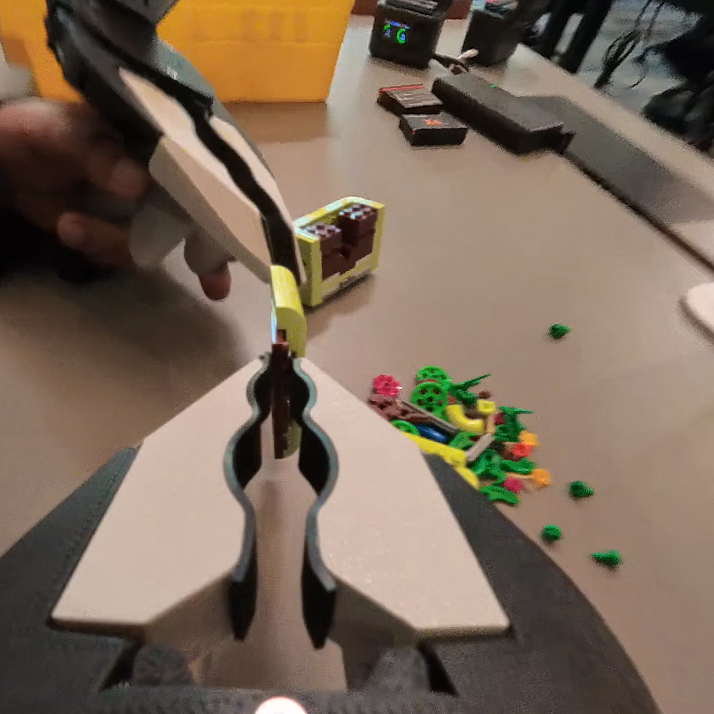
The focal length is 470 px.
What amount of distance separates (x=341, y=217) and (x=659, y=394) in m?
0.212

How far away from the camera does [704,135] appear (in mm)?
1945

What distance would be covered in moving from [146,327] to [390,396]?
136 millimetres

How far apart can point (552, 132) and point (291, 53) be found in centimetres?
25.7

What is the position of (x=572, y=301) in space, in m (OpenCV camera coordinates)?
(0.141, -0.034, 0.353)

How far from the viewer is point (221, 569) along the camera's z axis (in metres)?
0.065

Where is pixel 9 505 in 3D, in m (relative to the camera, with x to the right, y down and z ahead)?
(-0.140, 0.060, 0.167)

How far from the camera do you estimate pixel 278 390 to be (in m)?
0.136

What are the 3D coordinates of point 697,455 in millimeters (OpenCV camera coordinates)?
(176, 55, 280)

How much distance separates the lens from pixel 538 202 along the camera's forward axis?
1.453ft

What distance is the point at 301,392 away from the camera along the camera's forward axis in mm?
118

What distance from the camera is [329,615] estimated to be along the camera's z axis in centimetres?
7.0

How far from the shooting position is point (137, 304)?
25.9 centimetres

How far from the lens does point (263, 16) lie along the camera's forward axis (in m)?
0.419

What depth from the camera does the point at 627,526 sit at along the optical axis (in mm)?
237

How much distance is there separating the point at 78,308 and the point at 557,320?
0.968 feet
